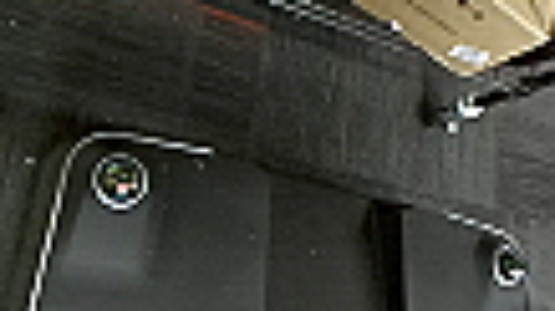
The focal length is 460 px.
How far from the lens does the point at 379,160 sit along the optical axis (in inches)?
37.98

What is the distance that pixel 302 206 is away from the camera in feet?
1.910

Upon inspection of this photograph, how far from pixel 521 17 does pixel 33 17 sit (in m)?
0.715

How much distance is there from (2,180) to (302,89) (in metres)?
0.555

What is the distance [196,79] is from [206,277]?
44.5 cm

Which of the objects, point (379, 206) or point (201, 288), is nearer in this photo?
point (201, 288)

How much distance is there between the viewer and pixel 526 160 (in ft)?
3.844

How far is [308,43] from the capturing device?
3.076ft

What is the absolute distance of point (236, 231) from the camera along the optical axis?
0.489 m

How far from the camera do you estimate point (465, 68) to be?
0.781 m

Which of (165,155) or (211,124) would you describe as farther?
(211,124)

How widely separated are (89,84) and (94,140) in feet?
1.027

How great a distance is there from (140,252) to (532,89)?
76.5 centimetres

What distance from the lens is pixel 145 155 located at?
0.463 m

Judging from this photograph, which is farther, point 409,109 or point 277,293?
point 409,109

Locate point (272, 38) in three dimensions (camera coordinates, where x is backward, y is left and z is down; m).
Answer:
(-0.900, 0.012, -0.225)

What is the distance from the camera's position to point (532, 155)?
1185 millimetres

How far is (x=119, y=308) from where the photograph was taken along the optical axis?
40.2 centimetres

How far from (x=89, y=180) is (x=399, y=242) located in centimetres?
39.0

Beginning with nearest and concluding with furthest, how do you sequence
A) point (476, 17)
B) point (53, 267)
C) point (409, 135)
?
point (53, 267)
point (476, 17)
point (409, 135)

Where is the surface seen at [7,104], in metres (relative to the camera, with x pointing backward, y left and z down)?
(-0.650, 0.404, -0.077)

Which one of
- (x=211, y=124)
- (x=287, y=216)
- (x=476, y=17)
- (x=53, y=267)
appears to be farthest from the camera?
(x=211, y=124)

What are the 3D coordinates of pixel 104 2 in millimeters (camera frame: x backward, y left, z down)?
(-753, 290, -256)
